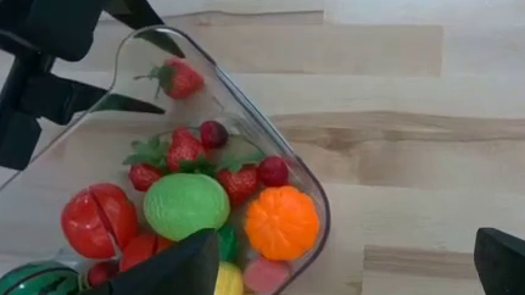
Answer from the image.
> If you want to line up with the lime-green fruit @ 185,199, is it a left or a right move?
Left!
> To line the hand up with the striped watermelon, how far left or right, and how far up or down?
Shift it 20.4 cm left and 10.7 cm down.
> The red tomato @ 99,211 right of the gripper?
no
